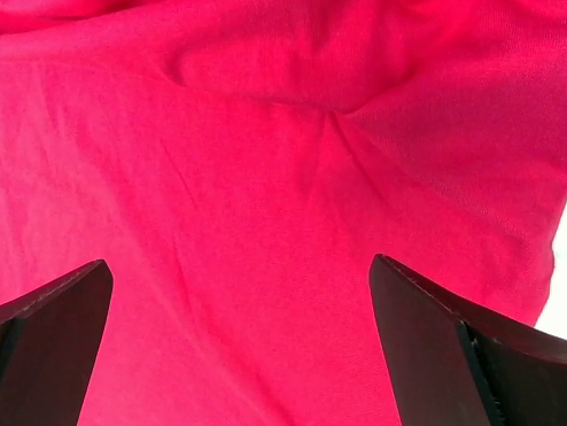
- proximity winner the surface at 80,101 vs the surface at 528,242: surface at 528,242
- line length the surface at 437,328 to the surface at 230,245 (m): 0.172
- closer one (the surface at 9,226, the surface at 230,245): surface at 230,245
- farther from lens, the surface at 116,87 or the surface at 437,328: surface at 116,87
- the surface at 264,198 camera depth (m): 0.235
